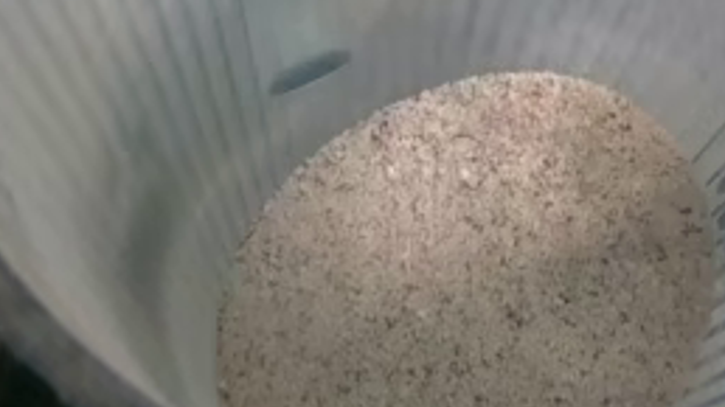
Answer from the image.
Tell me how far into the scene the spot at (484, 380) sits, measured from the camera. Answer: 5.9in
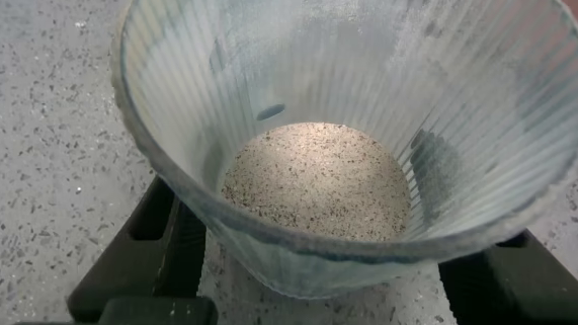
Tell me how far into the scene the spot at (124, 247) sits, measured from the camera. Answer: 2.9in
